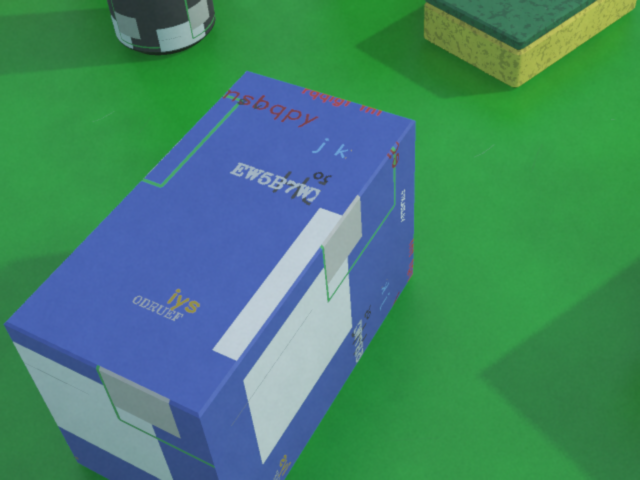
Give me the range from the camera to the box at 228,289.
1: 9.8 inches 2: 5.6 inches
Answer: 1
Of the two, the spot at 331,384 and the spot at 143,159, which one is farther back?
1: the spot at 143,159 2: the spot at 331,384
Answer: 1
What's the distance from my viewpoint to the spot at 81,455?
1: 22.4 inches 2: 3.1 inches 3: 11.6 inches 4: 6.0 inches
Answer: 3
